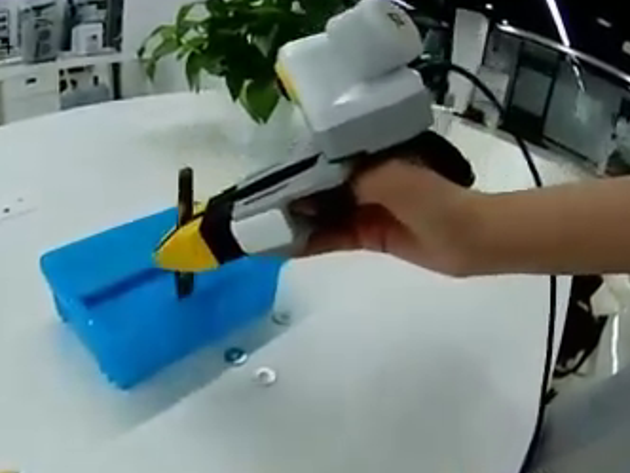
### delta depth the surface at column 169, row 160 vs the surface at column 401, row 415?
33.9 centimetres.

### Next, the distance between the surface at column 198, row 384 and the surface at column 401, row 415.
14.5 centimetres.

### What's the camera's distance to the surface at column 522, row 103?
475.1 centimetres.

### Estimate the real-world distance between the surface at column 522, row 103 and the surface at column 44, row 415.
582.2 centimetres.

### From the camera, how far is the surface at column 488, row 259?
21.6 centimetres.

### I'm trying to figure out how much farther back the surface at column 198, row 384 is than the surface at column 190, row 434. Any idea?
3.5 centimetres.

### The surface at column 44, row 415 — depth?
19.4 centimetres.

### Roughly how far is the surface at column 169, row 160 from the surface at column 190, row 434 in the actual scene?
48.1 centimetres.

